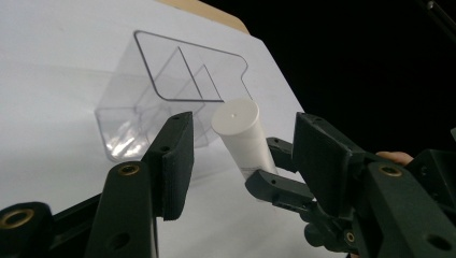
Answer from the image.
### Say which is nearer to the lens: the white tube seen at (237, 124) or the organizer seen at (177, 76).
the white tube

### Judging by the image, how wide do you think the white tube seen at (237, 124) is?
About 2.2 centimeters across.

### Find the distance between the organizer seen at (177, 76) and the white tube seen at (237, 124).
Best guess: 13.1 centimeters.

